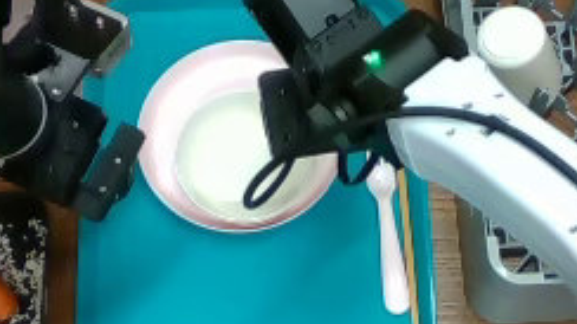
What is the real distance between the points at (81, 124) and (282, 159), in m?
0.16
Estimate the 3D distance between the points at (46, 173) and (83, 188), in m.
0.03
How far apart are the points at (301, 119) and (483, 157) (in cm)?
25.1
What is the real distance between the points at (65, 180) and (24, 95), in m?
0.06
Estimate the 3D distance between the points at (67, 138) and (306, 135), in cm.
18.4
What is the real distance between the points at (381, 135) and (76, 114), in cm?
19.9
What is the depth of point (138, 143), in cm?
70.0
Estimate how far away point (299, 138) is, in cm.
78.6
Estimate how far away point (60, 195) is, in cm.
67.0
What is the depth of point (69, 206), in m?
0.69
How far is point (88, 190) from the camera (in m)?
0.69
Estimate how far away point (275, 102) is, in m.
0.78
